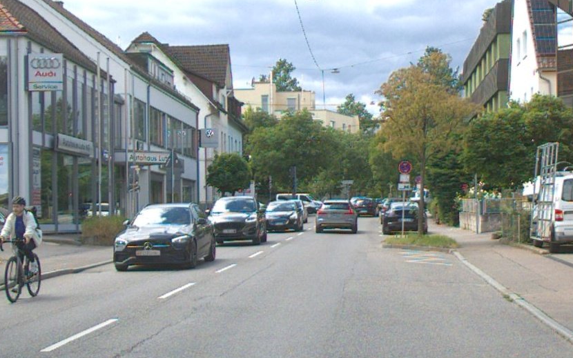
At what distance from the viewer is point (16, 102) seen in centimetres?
3792

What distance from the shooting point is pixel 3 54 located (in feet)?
125

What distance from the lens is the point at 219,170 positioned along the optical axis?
221 feet

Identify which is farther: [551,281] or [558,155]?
[558,155]

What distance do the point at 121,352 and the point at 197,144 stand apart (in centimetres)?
6336

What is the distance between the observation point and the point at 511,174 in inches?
1378

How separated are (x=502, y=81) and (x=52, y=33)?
24582 mm

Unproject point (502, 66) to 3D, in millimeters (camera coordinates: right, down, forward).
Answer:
(11618, -5738, 59403)

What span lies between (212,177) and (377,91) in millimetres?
33949

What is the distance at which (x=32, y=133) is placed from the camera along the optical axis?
38342 mm

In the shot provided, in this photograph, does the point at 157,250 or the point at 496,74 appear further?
the point at 496,74

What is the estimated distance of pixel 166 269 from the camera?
25.5m

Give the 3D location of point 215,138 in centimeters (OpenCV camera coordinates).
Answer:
(-467, -255, 7437)

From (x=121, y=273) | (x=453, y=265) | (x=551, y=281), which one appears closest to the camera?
(x=551, y=281)

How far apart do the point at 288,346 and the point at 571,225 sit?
17857mm

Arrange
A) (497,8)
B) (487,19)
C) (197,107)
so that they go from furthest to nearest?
(197,107) → (487,19) → (497,8)

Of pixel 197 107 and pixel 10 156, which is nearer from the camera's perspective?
pixel 10 156

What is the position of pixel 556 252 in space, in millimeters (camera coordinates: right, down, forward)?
(6820, 1772, 27856)

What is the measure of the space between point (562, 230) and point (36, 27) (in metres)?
23.8

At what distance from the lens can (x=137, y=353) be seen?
36.1 ft

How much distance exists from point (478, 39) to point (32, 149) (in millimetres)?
38815

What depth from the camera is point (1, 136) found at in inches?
1491

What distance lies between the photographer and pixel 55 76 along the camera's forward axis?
3794cm
